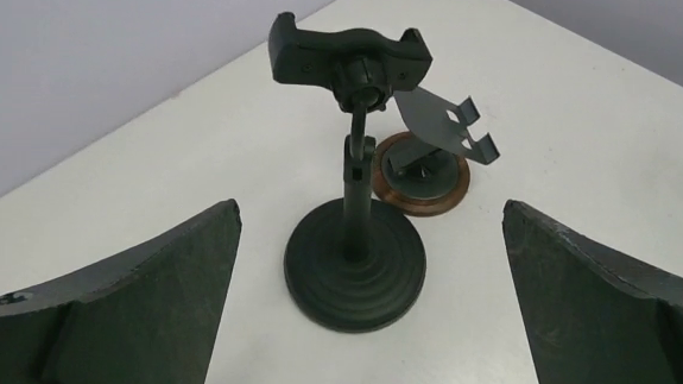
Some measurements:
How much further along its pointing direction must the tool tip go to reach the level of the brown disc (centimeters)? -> Still 14.0 cm.
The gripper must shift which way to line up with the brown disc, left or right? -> Right, that's it.
